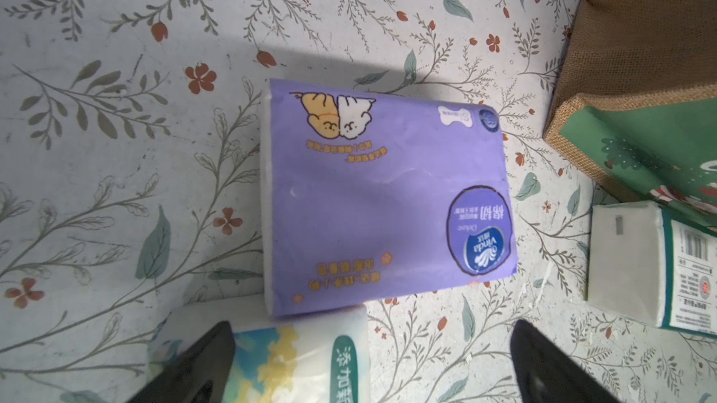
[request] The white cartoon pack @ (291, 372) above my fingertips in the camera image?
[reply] no
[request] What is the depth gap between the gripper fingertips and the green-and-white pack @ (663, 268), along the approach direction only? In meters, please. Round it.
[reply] about 0.10 m
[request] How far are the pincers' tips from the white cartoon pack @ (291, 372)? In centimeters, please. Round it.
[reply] about 4 cm
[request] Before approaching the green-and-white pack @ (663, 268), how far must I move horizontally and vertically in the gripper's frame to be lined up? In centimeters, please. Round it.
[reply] 23 cm right / 7 cm down
